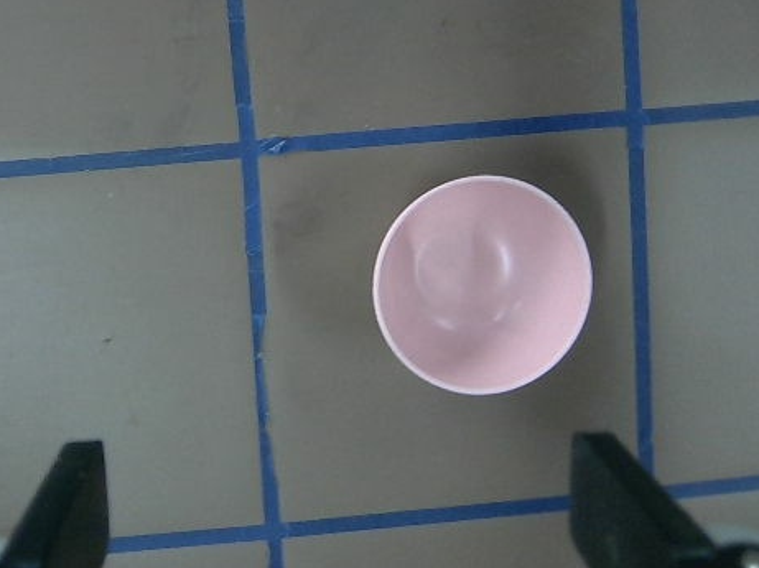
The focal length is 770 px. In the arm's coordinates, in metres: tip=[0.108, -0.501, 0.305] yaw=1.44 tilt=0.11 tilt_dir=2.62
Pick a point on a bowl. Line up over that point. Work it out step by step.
Bowl: at (483, 264)
Where the gripper would land: (281, 274)
Offset right in the picture: about 0.122 m
Offset up in the picture: about 0.004 m
Picture right, in the arm's axes = (cos(yaw), sin(yaw)) = (cos(1.44), sin(1.44)) = (0.130, 0.991)
Picture up, in the arm's axes = (-sin(yaw), cos(yaw)) = (-0.991, 0.130)
Move = offset right * picture right + offset up * picture up = 0.122 * (0.130, 0.991) + 0.004 * (-0.991, 0.130) = (0.012, 0.121) m
Target = tip + move = (0.108, -0.501) + (0.012, 0.121) = (0.120, -0.380) m
Distance to move = sqrt(0.012^2 + 0.121^2) = 0.122 m
Already lined up (within 0.02 m)? 0.122 >= 0.02, so no
